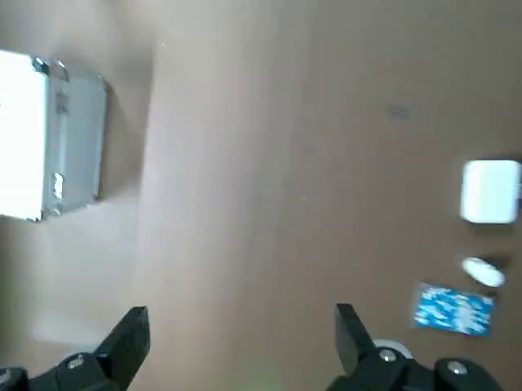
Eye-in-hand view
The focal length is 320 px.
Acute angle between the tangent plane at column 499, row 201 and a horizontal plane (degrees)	3°
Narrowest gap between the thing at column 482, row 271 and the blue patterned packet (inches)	0.9 inches
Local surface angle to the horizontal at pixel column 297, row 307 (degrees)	0°
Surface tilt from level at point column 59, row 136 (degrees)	89°
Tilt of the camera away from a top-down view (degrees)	11°
